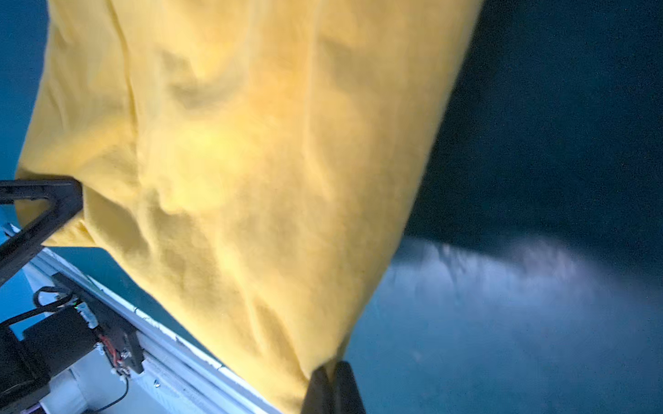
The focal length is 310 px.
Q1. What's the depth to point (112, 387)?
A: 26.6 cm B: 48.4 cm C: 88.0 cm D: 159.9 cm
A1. B: 48.4 cm

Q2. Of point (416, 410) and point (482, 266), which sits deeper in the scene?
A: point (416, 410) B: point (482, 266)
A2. A: point (416, 410)

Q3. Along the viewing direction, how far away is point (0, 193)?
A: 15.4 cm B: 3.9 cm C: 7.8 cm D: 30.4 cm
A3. A: 15.4 cm

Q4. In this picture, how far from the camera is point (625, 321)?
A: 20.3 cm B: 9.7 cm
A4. B: 9.7 cm

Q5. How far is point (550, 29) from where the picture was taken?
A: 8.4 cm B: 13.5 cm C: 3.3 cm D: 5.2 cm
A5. A: 8.4 cm

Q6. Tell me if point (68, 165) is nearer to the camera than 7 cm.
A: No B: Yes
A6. A: No

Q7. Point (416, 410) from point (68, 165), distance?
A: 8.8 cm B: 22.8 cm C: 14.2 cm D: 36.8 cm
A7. B: 22.8 cm

